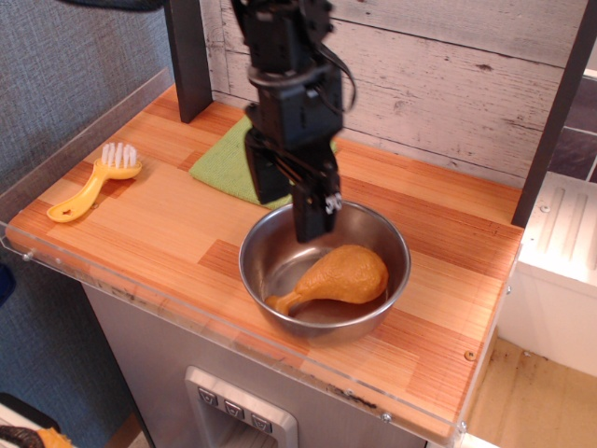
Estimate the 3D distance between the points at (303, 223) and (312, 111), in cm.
7.0
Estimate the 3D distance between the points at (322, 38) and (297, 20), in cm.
2.4
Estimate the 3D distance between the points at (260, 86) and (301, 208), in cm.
7.8
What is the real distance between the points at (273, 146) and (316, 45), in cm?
6.7
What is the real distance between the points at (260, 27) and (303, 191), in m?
0.10
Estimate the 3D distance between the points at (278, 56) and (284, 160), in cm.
7.3
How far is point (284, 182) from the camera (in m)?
0.41
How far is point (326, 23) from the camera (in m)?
0.33
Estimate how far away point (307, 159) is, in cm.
33.3
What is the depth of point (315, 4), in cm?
30.9
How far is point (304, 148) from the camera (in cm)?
34.2
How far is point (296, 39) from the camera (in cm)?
31.1
